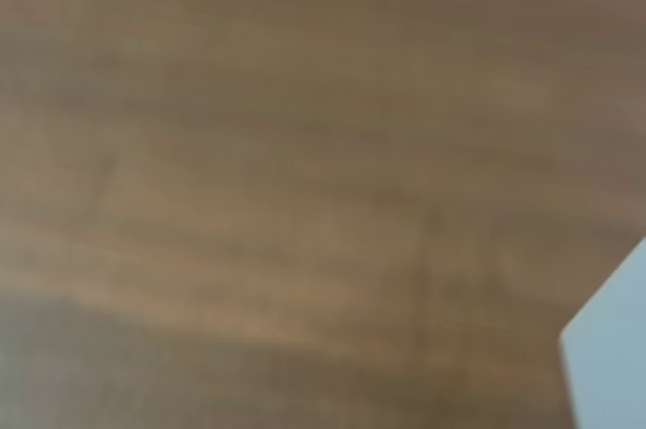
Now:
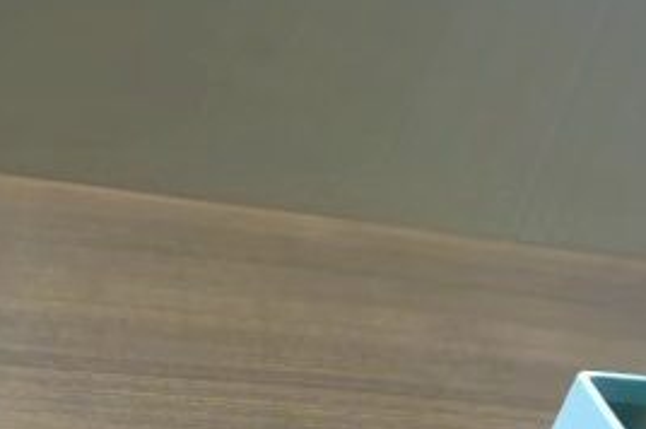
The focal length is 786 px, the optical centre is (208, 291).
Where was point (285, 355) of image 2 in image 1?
[398, 112]
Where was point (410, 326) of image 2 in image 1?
[534, 83]
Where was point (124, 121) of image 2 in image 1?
out of view
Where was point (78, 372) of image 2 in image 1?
[195, 123]
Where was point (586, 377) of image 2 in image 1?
out of view
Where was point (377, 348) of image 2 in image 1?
[494, 108]
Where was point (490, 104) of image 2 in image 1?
out of view
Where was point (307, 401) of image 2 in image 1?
[414, 164]
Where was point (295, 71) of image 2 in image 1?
out of view
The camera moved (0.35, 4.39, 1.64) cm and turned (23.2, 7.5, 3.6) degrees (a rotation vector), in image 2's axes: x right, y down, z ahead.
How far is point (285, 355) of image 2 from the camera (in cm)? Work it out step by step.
Same point in image 1: (398, 112)
Lens distortion: small
Corrected for the turn = (398, 112) rotated by (-23.2, -7.5, -3.6) degrees = (288, 427)
Shift in y = 427 - 355 = 72 px
Pixels from centre = 427 - 291 = 136 px
Depth = (focal length * move down - pixels from centre * move ahead) / shift = (786 * 4.39 - 136 * 1.64) / 72 = (3450.54 - 223.04) / 72 = 3227.5 / 72 = 44.8 cm
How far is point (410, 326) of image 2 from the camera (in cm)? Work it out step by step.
Same point in image 1: (534, 83)
Lens distortion: small
Corrected for the turn = (534, 83) rotated by (-23.2, -7.5, -3.6) degrees = (408, 393)
Shift in y = 393 - 326 = 67 px
Pixels from centre = 393 - 291 = 102 px
Depth = (focal length * move down - pixels from centre * move ahead) / shift = (786 * 4.39 - 102 * 1.64) / 67 = (3450.54 - 167.28) / 67 = 3283.26 / 67 = 49.0 cm
